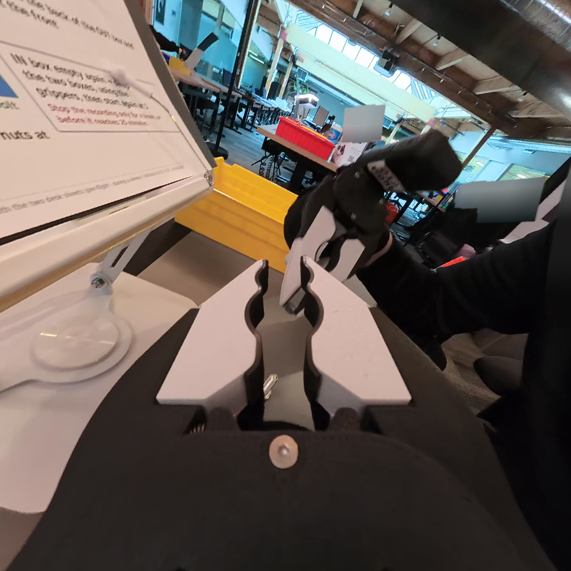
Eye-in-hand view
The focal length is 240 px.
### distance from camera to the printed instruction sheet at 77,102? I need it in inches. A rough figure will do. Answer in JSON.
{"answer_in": 6}

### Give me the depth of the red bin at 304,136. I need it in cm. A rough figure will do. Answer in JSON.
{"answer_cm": 161}

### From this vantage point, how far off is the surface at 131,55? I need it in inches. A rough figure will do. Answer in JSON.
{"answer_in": 8}

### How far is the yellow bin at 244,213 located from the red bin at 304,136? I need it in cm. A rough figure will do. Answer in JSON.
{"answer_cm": 148}

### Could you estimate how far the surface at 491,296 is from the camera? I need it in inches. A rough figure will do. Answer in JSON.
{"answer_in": 15}

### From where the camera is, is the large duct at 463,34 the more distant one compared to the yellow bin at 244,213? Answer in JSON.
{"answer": true}

